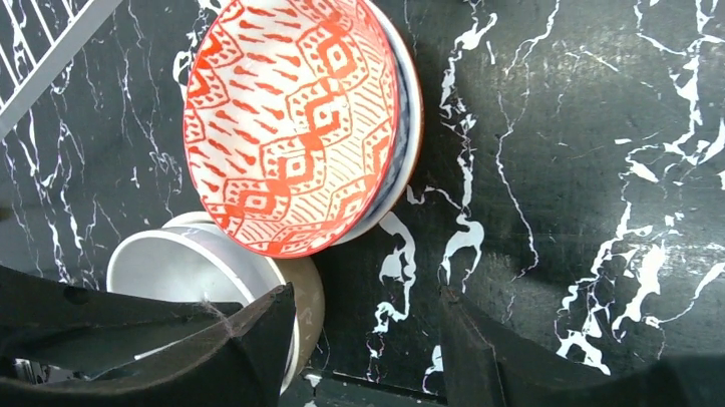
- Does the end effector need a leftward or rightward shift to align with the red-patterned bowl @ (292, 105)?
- Compared with the jaws, the red-patterned bowl is off to the left.
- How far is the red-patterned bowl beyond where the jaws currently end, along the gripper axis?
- Only counting the approach direction, the red-patterned bowl is forward of the fingertip plane by 123 mm.
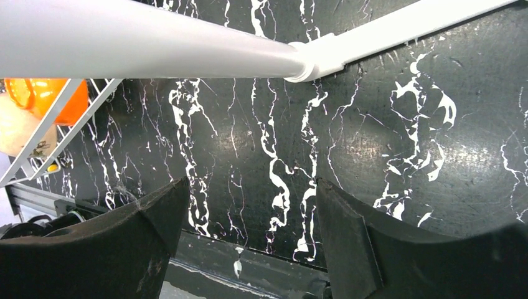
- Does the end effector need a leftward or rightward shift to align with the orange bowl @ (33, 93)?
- Compared with the jaws, the orange bowl @ (33, 93) is off to the left.
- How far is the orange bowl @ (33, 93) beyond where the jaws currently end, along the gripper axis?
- Only counting the approach direction, the orange bowl @ (33, 93) is forward of the fingertip plane by 199 mm.
